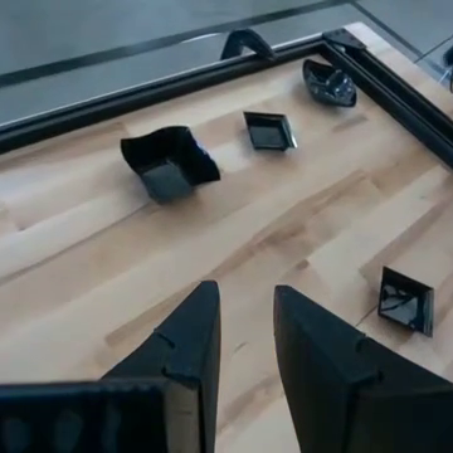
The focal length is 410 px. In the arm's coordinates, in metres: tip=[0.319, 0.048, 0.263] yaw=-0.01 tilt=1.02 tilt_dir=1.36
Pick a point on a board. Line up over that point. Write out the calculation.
Board: at (3, 272)
Spot straight below the gripper: (123, 448)
Gap right in the picture ≈ -0.124 m
Gap up in the picture ≈ 0.135 m
Picture right, in the arm's axes = (cos(yaw), sin(yaw)) = (cos(-0.01), sin(-0.01)) = (1.000, -0.010)
Picture up, in the arm's axes = (-sin(yaw), cos(yaw)) = (0.010, 1.000)
Move = gap right * picture right + gap up * picture up = -0.124 * (1.000, -0.010) + 0.135 * (0.010, 1.000) = (-0.123, 0.136) m
New position = tip + move = (0.319, 0.048) + (-0.123, 0.136) = (0.196, 0.184) m
Distance to move = sqrt((-0.123)^2 + 0.136^2) = 0.183 m
Lined up already (within 0.02 m)? 0.183 >= 0.02, so no
